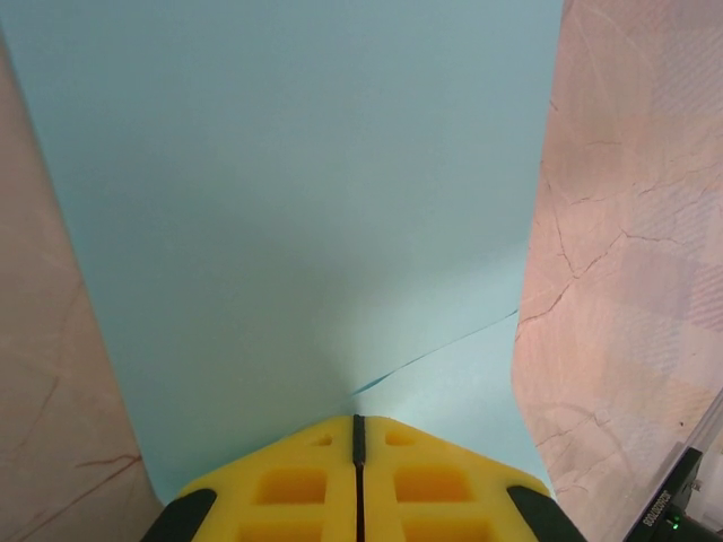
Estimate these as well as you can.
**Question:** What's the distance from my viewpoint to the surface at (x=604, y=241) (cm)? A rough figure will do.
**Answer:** approximately 15 cm

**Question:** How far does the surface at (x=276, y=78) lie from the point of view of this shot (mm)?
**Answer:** approximately 63 mm

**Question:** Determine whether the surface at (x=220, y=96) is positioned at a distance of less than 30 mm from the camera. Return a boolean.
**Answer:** false

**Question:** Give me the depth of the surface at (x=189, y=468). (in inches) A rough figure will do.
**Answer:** approximately 3 in

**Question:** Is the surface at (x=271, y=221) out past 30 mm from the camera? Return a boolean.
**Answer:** true

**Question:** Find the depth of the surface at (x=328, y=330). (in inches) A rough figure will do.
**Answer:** approximately 3 in

